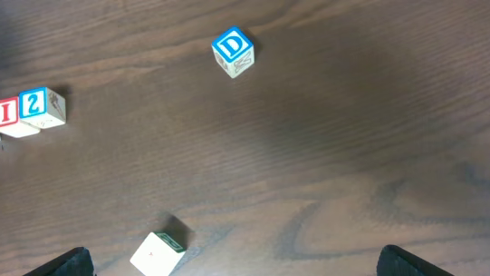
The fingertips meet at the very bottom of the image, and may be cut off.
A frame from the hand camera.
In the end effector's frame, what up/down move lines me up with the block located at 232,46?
It's 5.5 centimeters up in the gripper's frame.
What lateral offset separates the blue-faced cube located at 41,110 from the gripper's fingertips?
That's 18.6 centimeters to the left.
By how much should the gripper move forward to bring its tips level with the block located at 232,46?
22.4 centimeters ahead.
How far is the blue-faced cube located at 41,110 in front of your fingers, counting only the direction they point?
The blue-faced cube located at 41,110: 20.7 centimeters.
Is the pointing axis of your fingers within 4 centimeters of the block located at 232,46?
no
